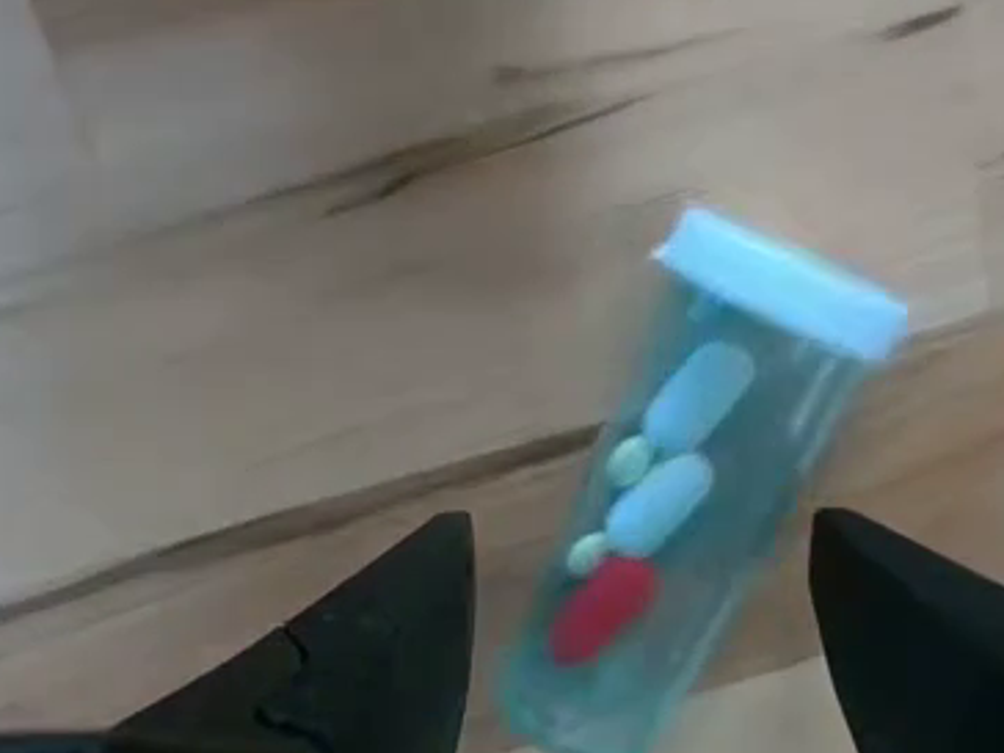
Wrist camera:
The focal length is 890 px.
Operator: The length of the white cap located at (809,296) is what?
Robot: About 0.034 m.
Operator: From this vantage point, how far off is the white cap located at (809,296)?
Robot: The depth is 0.111 m.
